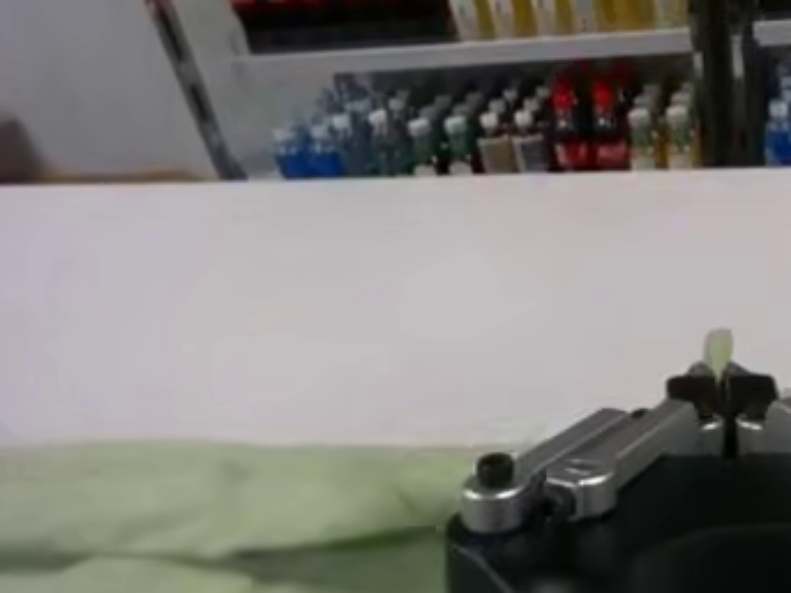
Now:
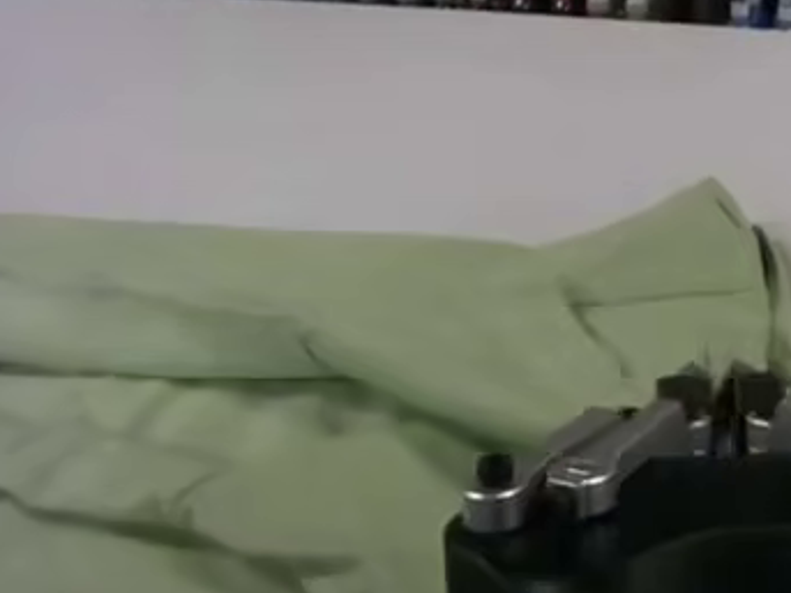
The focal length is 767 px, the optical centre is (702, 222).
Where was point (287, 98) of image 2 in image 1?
[343, 295]
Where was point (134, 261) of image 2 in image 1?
[201, 509]
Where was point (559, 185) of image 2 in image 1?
[610, 379]
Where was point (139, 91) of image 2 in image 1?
[206, 299]
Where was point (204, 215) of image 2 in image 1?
[266, 445]
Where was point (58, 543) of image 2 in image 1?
out of view
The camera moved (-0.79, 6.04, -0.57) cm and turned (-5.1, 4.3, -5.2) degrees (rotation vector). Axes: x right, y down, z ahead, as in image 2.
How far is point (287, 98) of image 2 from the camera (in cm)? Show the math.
In image 1: (343, 295)
Lens distortion: small
Corrected for the turn = (343, 295) rotated by (5.1, -4.3, 5.2) degrees = (269, 191)
Disparity in y = 191 - 98 = 93 px
Pixels from centre = 191 - 222 = -31 px
Depth = (focal length * move down - pixels from centre * move ahead) / disparity = (767 * 6.04 - (-31) * (-0.57)) / 93 = (4632.68 - 17.67) / 93 = 4615.01 / 93 = 49.6 cm
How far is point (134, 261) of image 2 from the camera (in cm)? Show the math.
In image 1: (201, 509)
Lens distortion: small
Corrected for the turn = (201, 509) rotated by (5.1, -4.3, 5.2) degrees = (108, 397)
Disparity in y = 397 - 261 = 136 px
Pixels from centre = 397 - 222 = 175 px
Depth = (focal length * move down - pixels from centre * move ahead) / disparity = (767 * 6.04 - 175 * (-0.57)) / 136 = (4632.68 - (-99.75)) / 136 = 4732.43 / 136 = 34.8 cm
